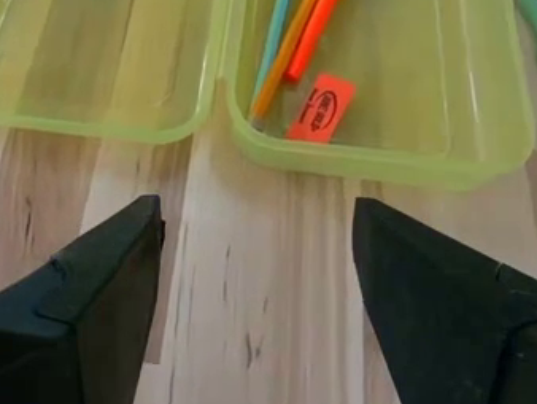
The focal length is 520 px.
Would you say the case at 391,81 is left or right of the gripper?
right
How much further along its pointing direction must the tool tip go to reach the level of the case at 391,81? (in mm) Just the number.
186
